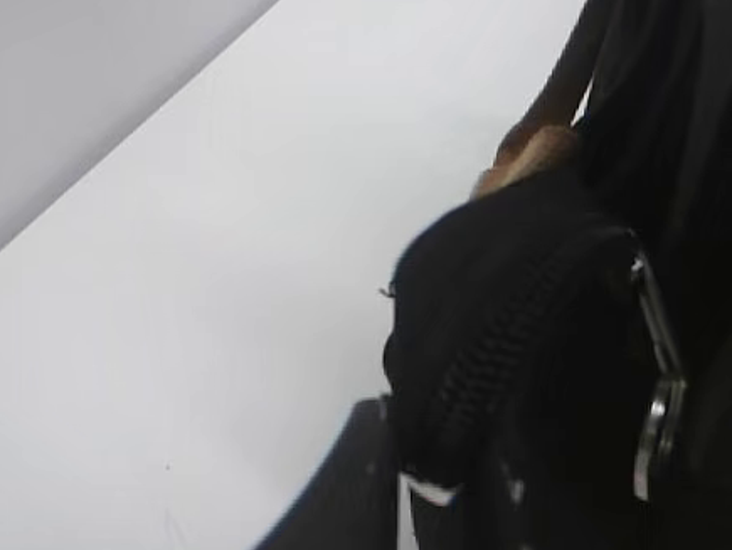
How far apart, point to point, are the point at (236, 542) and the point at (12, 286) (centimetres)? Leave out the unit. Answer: 19.4
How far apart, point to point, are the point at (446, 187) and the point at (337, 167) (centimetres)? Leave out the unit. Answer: 6.4
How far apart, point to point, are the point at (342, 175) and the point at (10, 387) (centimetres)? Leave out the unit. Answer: 18.8
